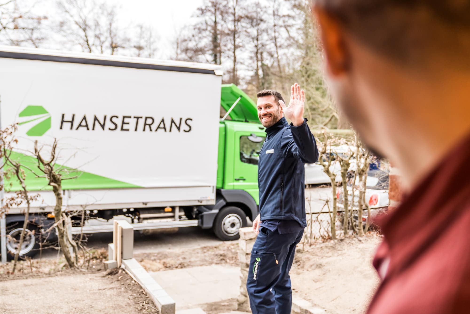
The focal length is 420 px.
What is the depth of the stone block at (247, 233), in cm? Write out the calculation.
Edge pixels: (239, 234), (256, 234)
Real size ≈ 21.2 cm
Size in pixels = 256 - 239 = 17 px
Distance = focal length × real size / size in pixels = 420 × 21.2 / 17 = 523.8 cm
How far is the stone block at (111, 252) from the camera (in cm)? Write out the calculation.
Edge pixels: (111, 243), (110, 260)
Real size ≈ 25.3 cm
Size in pixels = √((111 - 110)² + (260 - 243)²) = 17 px
Distance = focal length × real size / size in pixels = 420 × 25.3 / 17 = 625.1 cm
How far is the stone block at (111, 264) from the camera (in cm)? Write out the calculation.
Edge pixels: (103, 266), (116, 262)
Real size ≈ 18.5 cm
Size in pixels = √((116 - 103)² + (266 - 262)²) = 14 px
Distance = focal length × real size / size in pixels = 420 × 18.5 / 14 = 555.0 cm
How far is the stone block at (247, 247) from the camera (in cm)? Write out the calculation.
Edge pixels: (238, 242), (254, 242)
Real size ≈ 19.3 cm
Size in pixels = 254 - 238 = 16 px
Distance = focal length × real size / size in pixels = 420 × 19.3 / 16 = 506.6 cm
